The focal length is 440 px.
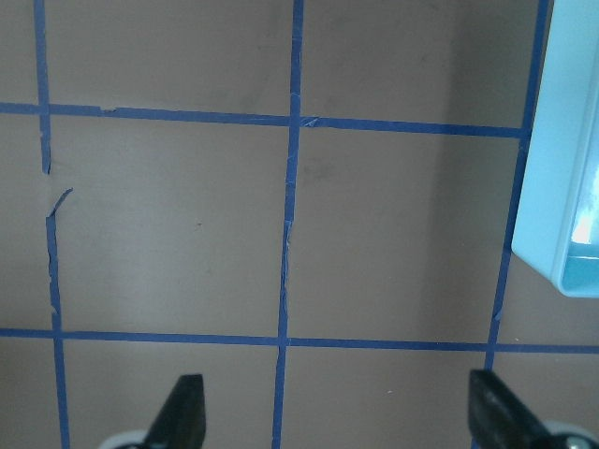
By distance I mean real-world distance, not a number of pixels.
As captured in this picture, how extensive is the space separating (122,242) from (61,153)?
106 millimetres

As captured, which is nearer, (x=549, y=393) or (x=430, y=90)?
(x=430, y=90)

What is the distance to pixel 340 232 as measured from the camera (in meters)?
0.463

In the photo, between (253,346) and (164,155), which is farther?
(253,346)

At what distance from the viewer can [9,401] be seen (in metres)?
0.493

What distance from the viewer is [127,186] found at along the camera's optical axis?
44.5cm

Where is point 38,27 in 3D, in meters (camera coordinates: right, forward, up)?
(-0.249, 0.410, 0.187)

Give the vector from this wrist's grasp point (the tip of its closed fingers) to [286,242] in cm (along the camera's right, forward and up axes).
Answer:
(-2.7, 30.3, 3.8)

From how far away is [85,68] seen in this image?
419 mm

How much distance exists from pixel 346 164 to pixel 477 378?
12.95 inches

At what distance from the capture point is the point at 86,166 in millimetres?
439

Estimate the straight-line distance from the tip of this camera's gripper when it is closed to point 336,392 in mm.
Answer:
371

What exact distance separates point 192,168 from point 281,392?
27.2 centimetres

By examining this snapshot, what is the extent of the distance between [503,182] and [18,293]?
0.529 m

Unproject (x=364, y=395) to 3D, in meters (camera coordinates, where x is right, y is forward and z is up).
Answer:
(0.073, 0.506, -0.199)

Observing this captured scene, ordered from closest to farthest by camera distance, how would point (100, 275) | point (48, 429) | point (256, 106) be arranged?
point (256, 106) < point (100, 275) < point (48, 429)

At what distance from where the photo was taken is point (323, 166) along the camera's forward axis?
447mm

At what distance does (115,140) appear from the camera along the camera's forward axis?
435mm

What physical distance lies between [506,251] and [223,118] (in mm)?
332

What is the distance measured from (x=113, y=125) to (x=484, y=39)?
37.5 cm

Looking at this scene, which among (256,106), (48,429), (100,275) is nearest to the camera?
(256,106)

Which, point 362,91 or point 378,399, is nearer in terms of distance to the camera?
point 362,91

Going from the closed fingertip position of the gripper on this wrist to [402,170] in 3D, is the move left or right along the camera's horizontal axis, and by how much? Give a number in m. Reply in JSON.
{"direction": "right", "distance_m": 0.093}

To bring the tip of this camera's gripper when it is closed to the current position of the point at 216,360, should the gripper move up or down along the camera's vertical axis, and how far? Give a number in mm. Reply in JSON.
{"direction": "down", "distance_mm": 96}

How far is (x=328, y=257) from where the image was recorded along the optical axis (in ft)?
1.536

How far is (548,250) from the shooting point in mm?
396

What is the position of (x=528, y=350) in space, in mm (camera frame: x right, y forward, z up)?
(261, 501, -145)
